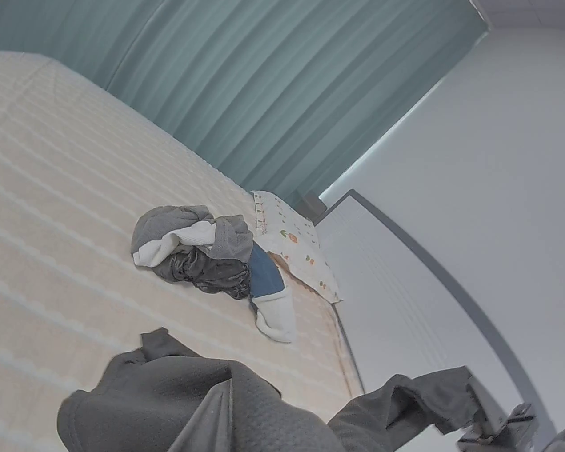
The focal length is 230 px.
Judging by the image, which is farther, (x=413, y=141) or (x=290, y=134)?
(x=290, y=134)

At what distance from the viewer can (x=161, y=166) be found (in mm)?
764

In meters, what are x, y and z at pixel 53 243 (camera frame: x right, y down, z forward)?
(-0.352, 0.011, 0.252)

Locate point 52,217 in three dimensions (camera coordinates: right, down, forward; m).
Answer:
(-0.387, -0.034, 0.278)

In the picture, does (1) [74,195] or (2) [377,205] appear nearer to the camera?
(1) [74,195]

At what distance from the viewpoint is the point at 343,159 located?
5.764 ft

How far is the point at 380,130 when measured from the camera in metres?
1.69

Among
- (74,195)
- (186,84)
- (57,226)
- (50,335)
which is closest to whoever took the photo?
(50,335)

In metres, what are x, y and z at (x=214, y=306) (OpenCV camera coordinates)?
(-0.142, 0.168, 0.452)

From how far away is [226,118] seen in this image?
1.49 metres

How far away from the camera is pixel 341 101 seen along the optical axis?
5.105 ft

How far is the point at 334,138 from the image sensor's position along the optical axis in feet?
5.50

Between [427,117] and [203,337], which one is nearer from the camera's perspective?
[203,337]

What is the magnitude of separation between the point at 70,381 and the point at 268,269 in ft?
1.50

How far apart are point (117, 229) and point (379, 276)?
90.6cm

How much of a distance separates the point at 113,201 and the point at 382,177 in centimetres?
136.6

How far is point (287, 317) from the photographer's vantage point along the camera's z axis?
20.09 inches

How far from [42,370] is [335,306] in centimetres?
97.9

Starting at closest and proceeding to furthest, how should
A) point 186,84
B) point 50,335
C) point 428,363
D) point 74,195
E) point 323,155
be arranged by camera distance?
1. point 50,335
2. point 74,195
3. point 428,363
4. point 186,84
5. point 323,155

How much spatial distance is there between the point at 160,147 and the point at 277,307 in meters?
0.85

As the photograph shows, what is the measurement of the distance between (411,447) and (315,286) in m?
0.66

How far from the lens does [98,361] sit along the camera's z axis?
0.641ft

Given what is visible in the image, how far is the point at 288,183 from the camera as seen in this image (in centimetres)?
178.6
